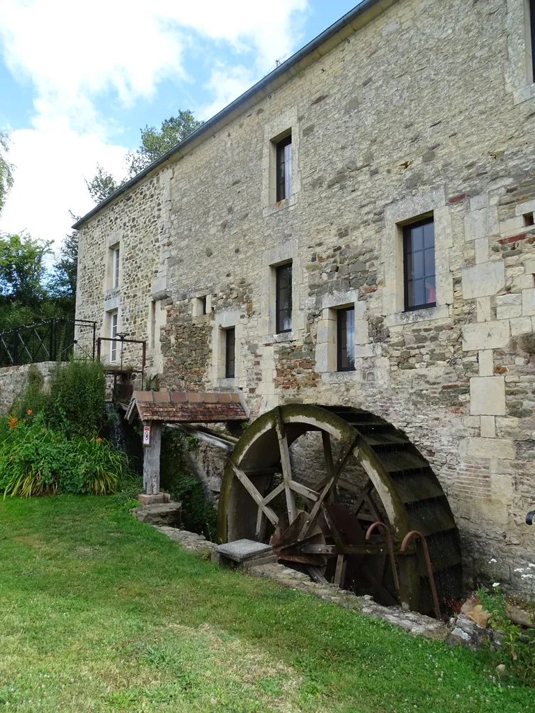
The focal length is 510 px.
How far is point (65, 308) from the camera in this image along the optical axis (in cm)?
1959

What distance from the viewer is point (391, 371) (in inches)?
233

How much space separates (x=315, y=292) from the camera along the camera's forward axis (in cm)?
693

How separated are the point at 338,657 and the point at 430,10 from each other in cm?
669

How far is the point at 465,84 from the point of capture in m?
5.49

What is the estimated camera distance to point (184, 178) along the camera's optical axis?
32.5 ft

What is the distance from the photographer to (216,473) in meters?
8.45

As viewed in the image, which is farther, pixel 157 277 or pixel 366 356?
pixel 157 277

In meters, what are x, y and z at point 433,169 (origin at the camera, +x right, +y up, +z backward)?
(1.88, 2.12, -5.73)

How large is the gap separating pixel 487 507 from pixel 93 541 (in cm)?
417

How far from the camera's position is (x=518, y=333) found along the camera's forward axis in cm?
483

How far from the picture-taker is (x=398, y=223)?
6047 millimetres

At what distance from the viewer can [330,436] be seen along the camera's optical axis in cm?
647

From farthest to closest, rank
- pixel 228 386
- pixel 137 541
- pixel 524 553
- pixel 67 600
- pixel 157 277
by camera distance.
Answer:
pixel 157 277 → pixel 228 386 → pixel 137 541 → pixel 524 553 → pixel 67 600

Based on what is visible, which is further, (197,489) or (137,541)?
(197,489)

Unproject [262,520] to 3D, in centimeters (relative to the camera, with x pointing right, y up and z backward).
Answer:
(-7, -210, -647)

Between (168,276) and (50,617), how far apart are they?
7.40m

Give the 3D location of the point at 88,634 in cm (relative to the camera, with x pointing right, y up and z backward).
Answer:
(-112, -174, -317)

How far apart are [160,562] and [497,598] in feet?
10.2

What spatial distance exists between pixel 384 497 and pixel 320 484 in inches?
52.9

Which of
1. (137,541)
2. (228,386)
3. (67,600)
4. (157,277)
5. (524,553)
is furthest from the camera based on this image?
(157,277)

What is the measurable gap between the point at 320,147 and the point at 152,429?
182 inches

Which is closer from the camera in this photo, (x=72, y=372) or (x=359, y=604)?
(x=359, y=604)
